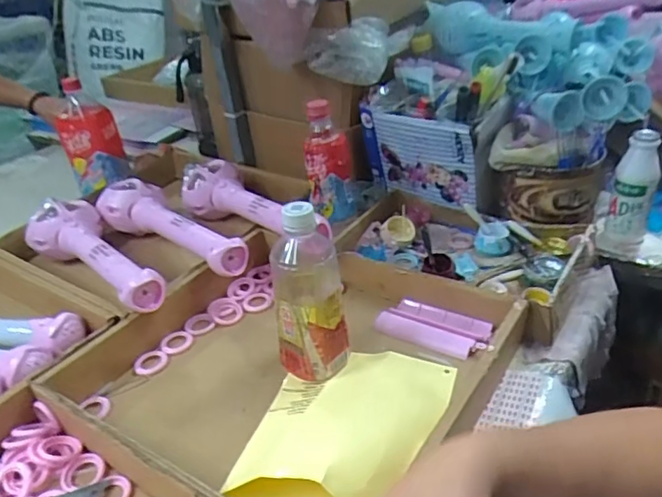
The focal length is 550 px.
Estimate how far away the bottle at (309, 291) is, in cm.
54.9
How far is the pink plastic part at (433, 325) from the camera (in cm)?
61.9
